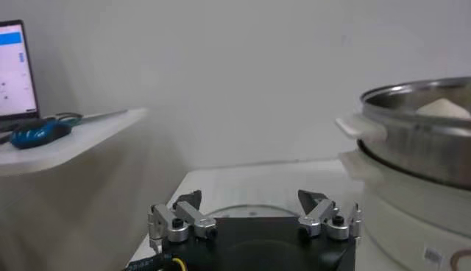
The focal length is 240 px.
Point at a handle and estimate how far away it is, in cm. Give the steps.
Location: (360, 128)
Edges: (336, 123), (385, 130)
Size in the image = √((385 − 336)² + (130 − 123)²) = 49 px
Actual size ≈ 6.7 cm
Distance = focal length × actual size / size in the image = 240 × 6.7 / 49 = 32.8 cm
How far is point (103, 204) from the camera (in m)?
0.806
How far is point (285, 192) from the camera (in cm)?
54.8
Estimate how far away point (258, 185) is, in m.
0.593
